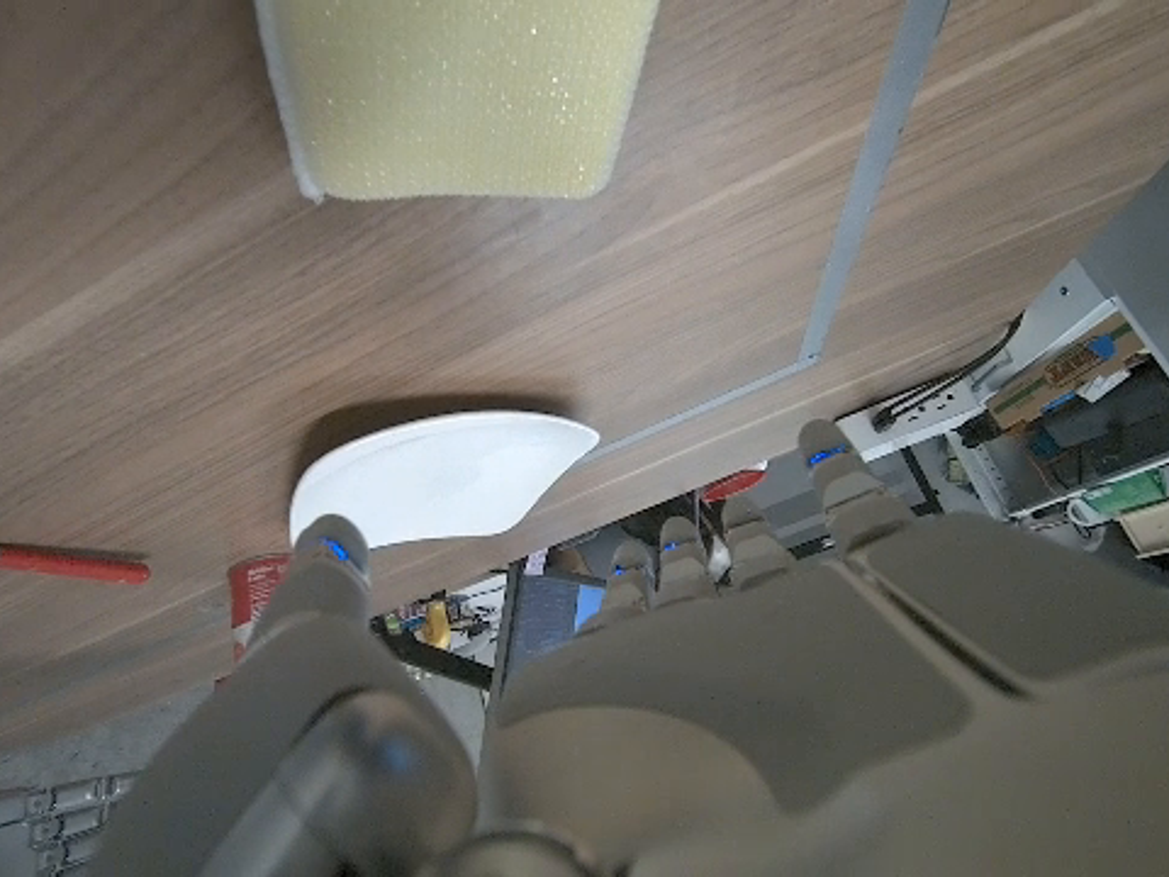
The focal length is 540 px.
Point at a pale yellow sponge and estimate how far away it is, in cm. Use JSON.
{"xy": [449, 96], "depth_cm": 15.6}
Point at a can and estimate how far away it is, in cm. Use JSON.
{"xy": [259, 573], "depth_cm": 46.7}
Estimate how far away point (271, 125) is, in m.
0.166
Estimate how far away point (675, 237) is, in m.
0.267
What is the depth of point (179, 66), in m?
0.147
